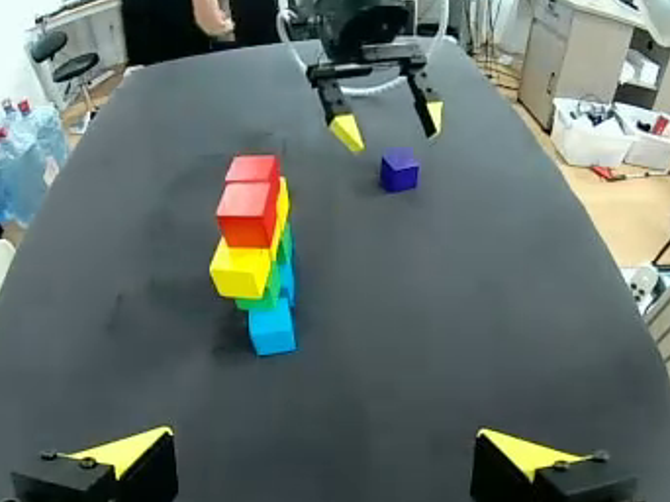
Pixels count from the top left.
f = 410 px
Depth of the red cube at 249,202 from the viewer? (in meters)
~0.249 m.
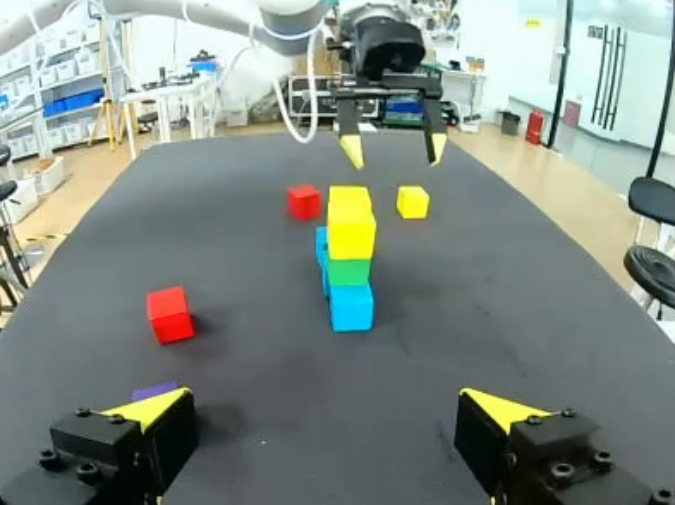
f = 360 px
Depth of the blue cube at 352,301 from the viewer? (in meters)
~0.270 m.
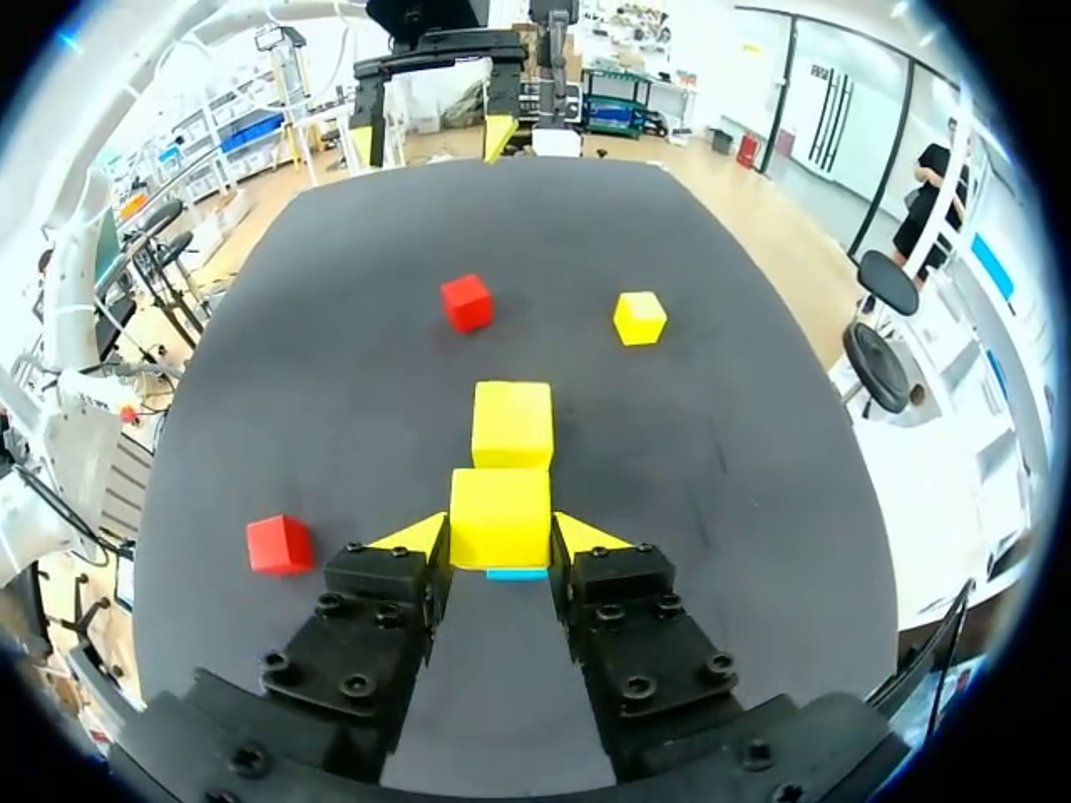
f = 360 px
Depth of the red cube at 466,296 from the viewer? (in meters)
~0.262 m.
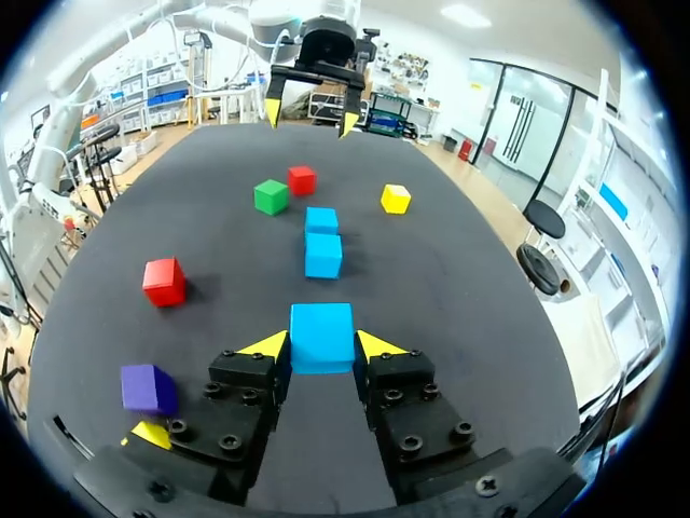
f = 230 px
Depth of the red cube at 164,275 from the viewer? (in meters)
~0.150 m.
